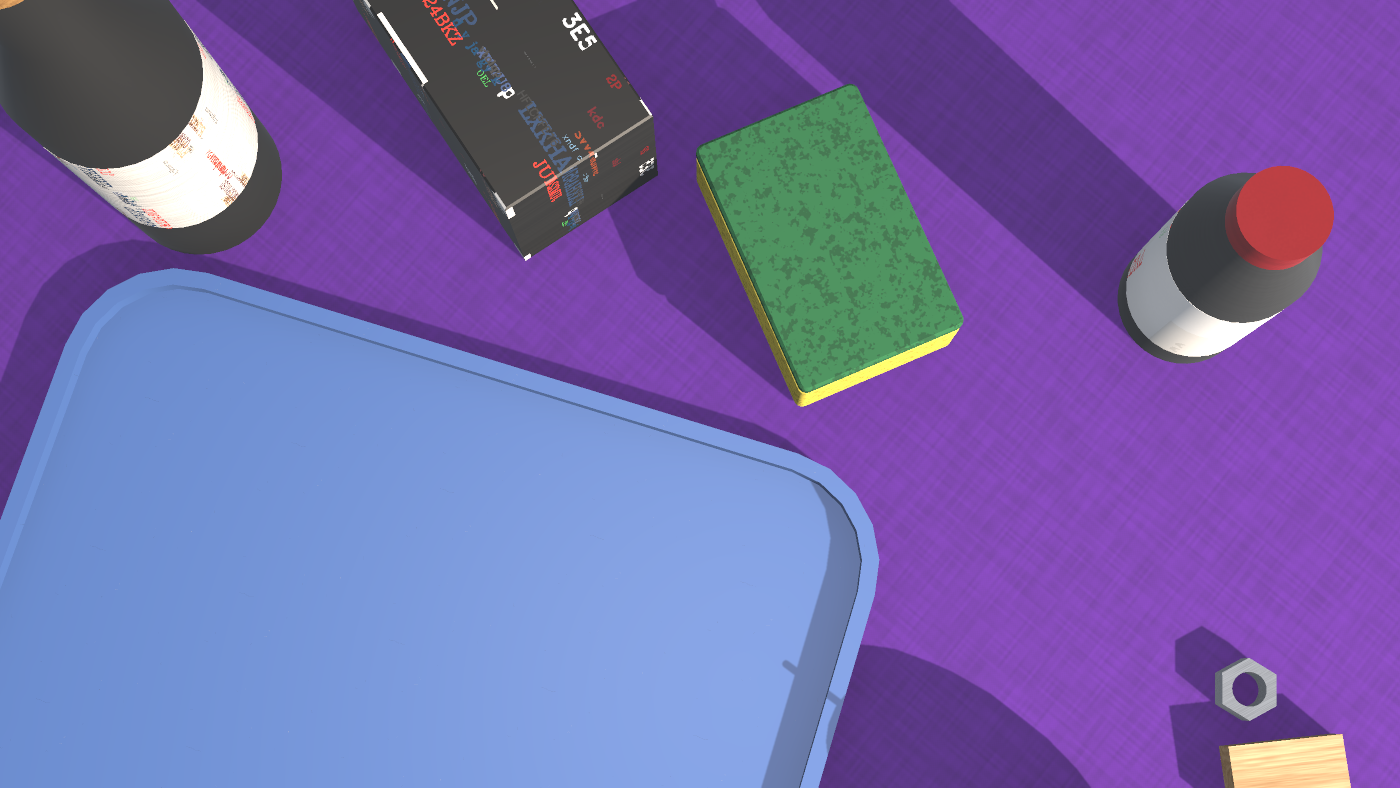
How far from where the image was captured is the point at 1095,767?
682 mm

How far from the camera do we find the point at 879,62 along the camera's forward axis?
72.5 centimetres

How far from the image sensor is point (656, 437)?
2.291 ft

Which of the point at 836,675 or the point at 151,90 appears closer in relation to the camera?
the point at 151,90

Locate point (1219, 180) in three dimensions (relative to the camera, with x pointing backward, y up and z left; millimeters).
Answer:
(-622, 70, -170)

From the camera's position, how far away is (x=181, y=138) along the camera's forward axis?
60.4 centimetres

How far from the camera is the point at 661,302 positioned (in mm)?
710

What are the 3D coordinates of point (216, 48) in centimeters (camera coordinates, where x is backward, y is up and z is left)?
(-72.6, 13.2, 18.5)

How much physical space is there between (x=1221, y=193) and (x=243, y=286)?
0.349 m

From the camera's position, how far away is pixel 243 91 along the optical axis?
72.3 centimetres

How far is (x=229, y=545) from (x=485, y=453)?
3.88 inches

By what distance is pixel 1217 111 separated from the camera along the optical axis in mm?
721

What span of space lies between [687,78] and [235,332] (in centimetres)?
19.5

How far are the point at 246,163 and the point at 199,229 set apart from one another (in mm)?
33

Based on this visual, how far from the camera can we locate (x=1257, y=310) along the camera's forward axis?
616 mm

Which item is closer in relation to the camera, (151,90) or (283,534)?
(151,90)

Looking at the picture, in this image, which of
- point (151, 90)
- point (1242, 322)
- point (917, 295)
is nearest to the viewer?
point (151, 90)
